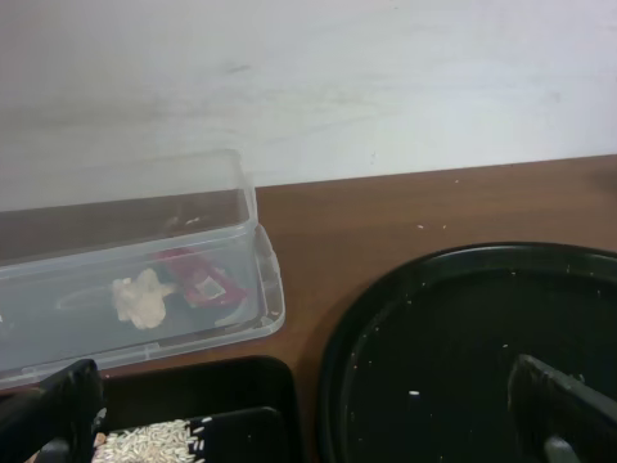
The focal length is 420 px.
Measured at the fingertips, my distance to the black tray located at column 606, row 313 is 36 centimeters.
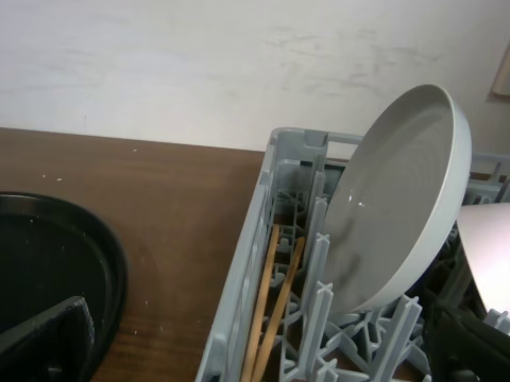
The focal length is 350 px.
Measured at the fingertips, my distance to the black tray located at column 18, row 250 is 36 centimeters.
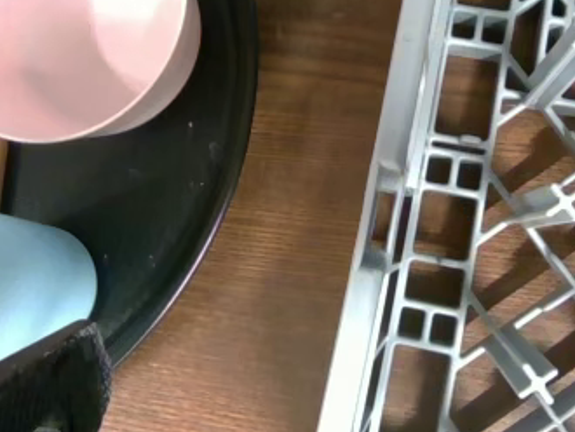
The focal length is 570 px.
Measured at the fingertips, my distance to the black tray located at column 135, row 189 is 22 centimeters.
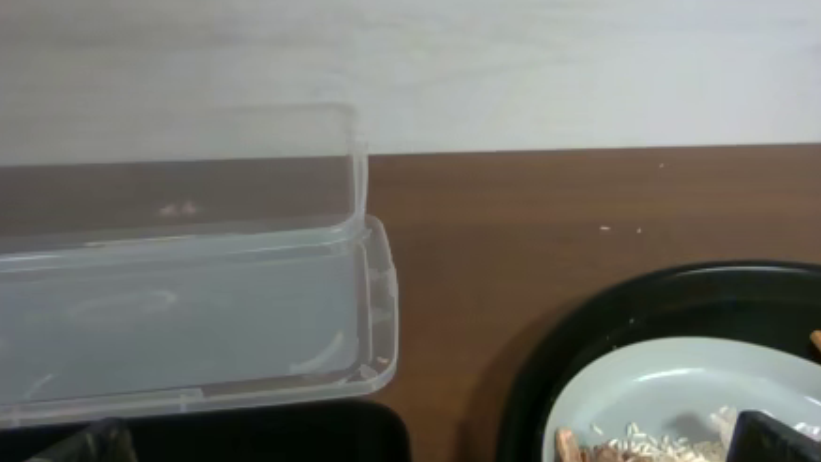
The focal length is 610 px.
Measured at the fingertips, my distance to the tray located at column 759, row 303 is 37 centimeters.
